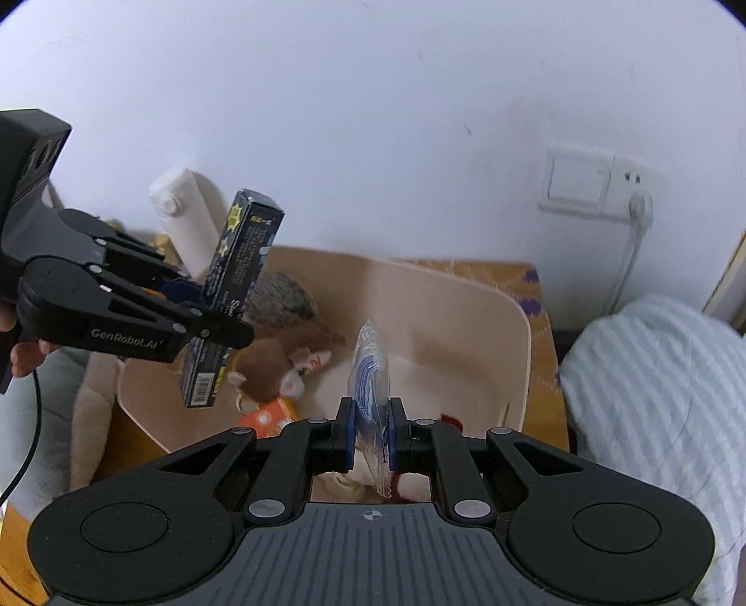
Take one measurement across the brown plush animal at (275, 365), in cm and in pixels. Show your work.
Actual size ≈ 9.6 cm
Opposite edges: (247, 400), (315, 320)
Size in the image = √((315 - 247)² + (400 - 320)²) = 105 px
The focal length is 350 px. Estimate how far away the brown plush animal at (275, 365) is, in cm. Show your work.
Depth = focal length × actual size / size in the image = 350 × 9.6 / 105 = 32.0 cm
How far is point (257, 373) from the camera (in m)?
0.29
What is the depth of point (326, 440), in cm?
9.5
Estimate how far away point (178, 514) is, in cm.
4.9
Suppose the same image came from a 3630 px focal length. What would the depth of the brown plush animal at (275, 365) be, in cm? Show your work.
Depth = focal length × actual size / size in the image = 3630 × 9.6 / 105 = 331.9 cm
